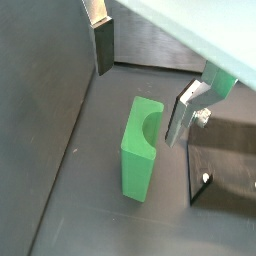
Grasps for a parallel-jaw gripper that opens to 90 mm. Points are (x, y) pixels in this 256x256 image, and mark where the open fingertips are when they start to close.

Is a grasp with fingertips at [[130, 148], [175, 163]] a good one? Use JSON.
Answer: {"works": false, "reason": "finger_hits_object"}

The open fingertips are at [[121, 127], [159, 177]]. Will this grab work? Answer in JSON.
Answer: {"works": true}

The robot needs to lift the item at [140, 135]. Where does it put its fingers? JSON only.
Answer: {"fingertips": [[114, 168], [167, 126]]}

